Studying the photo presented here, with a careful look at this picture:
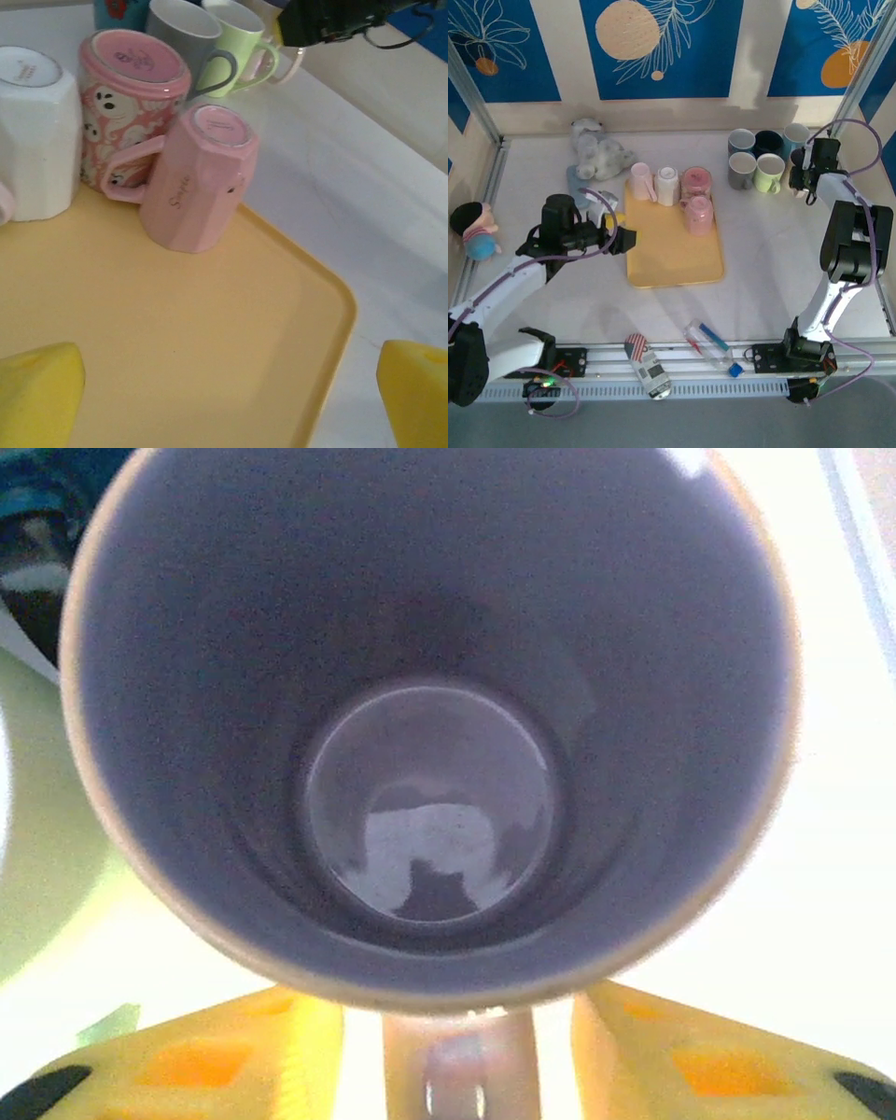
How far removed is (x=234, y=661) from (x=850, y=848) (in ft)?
0.598

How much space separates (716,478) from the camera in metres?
0.072

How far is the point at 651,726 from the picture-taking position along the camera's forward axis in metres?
0.095

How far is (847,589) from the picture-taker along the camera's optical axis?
204mm

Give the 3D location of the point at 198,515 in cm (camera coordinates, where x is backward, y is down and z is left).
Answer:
(-7.9, -3.5, 3.3)

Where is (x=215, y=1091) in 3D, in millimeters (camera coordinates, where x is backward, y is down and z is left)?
(-60, 31, 24)

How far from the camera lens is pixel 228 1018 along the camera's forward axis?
0.075m

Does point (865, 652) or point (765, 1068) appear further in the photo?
point (865, 652)

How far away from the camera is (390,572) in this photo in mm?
108

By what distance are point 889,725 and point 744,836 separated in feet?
0.578

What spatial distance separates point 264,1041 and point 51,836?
0.141 feet

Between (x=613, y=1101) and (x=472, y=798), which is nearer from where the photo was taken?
(x=613, y=1101)

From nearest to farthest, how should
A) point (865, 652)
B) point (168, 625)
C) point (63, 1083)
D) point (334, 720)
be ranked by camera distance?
point (63, 1083)
point (168, 625)
point (334, 720)
point (865, 652)

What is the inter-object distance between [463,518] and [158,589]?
48 mm

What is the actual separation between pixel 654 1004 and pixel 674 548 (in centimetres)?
6.1

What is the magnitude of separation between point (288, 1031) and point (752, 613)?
0.075 m

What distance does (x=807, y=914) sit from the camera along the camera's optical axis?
176mm

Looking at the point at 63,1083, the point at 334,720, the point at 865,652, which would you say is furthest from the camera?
the point at 865,652

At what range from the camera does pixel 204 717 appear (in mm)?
92

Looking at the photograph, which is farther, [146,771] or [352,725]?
[352,725]

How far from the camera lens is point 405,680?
0.144 metres

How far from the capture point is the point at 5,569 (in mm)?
118

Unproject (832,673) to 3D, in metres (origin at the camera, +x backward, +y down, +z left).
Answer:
(-0.195, -0.036, -0.126)
